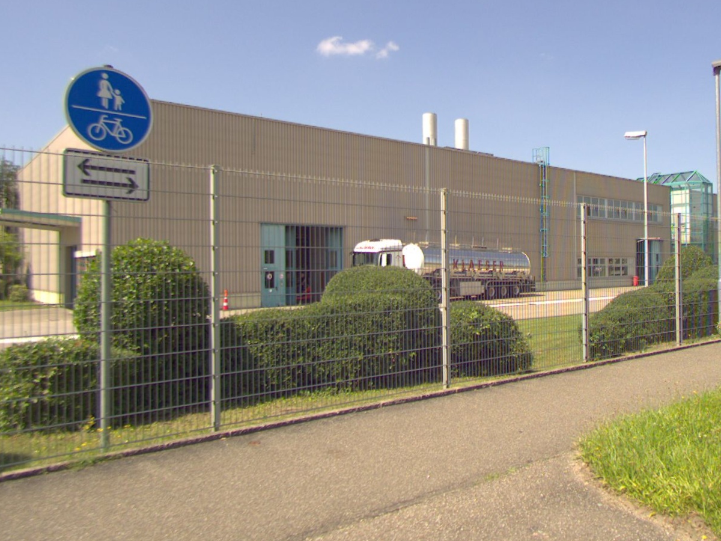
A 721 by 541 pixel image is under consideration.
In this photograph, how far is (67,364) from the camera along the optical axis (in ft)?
21.8

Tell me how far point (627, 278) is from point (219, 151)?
90.5 feet

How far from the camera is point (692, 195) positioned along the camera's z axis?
208 ft

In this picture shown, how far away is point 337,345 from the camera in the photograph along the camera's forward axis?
333 inches

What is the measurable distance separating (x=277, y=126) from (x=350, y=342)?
91.3 feet

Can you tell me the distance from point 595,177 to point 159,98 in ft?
175

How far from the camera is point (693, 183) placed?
208 ft

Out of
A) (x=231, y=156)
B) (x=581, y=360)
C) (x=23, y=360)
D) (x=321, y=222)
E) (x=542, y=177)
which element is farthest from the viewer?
(x=542, y=177)

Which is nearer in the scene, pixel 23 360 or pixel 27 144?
pixel 27 144

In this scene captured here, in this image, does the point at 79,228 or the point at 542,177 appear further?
the point at 542,177

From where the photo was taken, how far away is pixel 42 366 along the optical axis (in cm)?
652

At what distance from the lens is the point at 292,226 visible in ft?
134

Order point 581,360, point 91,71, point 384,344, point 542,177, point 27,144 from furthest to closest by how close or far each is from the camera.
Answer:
point 542,177
point 581,360
point 384,344
point 91,71
point 27,144

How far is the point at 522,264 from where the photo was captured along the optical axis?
704 cm

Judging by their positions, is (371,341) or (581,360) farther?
(581,360)

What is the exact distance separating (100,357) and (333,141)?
31.1 metres

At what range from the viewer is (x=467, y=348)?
31.8 ft

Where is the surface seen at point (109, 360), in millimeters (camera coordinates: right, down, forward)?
(-2702, 937, 6868)

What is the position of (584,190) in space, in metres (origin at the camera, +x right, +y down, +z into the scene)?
(20.05, -6.85, 51.43)

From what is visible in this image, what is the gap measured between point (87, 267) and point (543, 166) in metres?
44.9

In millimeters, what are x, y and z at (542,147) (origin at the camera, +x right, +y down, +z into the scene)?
(15172, -9829, 47904)

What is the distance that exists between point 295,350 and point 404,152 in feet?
108

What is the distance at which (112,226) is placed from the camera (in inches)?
1170
